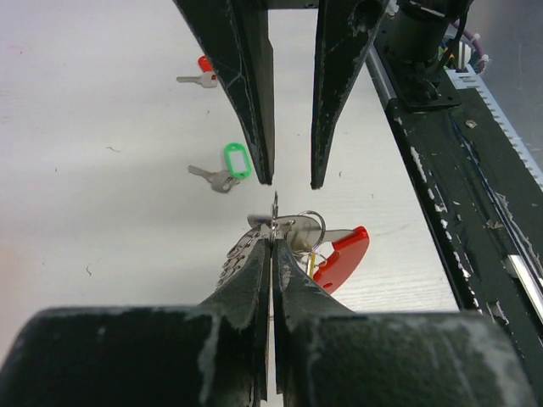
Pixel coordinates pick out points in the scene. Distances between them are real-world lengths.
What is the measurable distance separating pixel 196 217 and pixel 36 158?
7.52 inches

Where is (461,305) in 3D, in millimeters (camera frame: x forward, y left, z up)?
(270, -152, -85)

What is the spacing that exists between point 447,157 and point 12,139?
0.471 meters

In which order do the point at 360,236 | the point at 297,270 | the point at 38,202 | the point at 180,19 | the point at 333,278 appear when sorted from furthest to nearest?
the point at 180,19 > the point at 38,202 > the point at 333,278 > the point at 360,236 > the point at 297,270

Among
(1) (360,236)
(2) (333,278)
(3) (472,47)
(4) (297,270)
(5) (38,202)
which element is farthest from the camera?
(3) (472,47)

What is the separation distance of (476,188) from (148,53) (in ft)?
1.414

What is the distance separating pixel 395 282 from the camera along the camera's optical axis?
0.279m

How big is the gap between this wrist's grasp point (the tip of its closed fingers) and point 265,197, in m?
0.175

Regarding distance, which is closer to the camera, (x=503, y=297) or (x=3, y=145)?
(x=503, y=297)

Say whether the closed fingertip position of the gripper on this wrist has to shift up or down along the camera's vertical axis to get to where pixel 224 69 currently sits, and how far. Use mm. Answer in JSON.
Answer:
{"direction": "up", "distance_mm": 64}

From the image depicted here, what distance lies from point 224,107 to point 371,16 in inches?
12.39

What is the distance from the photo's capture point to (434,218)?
0.313 meters

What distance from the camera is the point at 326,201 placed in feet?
1.054

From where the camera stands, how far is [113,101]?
1.281 ft

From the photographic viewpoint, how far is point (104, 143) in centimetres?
35.5

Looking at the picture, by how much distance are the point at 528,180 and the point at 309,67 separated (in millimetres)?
281

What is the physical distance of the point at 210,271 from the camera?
0.282m

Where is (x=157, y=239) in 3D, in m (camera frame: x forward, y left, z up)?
(0.297, 0.107, -0.033)

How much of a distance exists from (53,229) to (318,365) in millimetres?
341

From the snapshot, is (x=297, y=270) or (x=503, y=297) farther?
(x=503, y=297)

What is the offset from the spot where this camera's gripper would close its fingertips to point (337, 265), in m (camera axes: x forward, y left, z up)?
(0.031, -0.035, -0.015)

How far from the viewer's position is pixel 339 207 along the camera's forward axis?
318 millimetres

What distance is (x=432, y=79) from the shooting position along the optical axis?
404mm

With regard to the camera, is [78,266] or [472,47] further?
[472,47]

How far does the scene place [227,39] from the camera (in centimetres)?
10.2

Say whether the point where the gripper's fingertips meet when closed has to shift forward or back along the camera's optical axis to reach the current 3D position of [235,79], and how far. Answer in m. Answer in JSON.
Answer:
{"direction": "back", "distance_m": 0.037}

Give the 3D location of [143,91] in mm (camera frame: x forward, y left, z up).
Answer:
(400, 162, 136)
